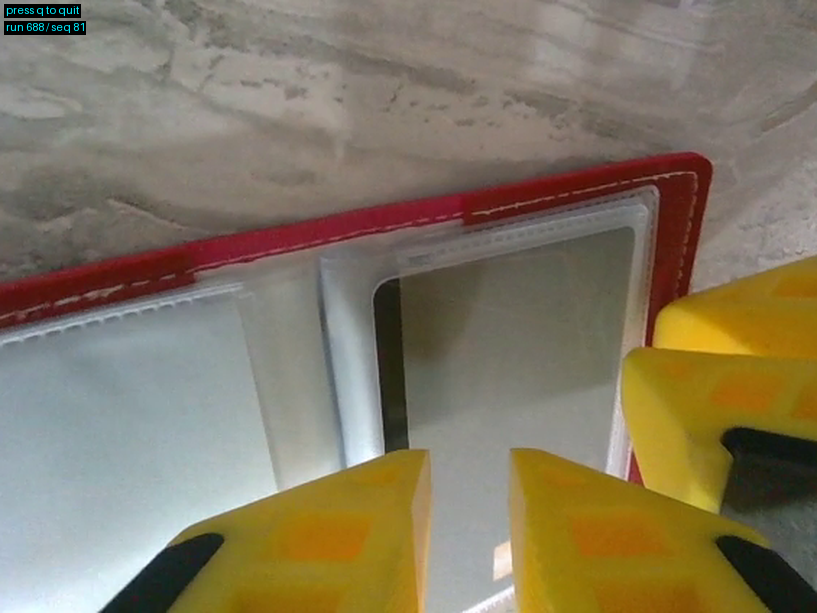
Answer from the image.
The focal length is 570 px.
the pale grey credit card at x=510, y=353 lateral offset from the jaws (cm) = right: 0.8
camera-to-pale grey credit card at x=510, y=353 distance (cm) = 10.9
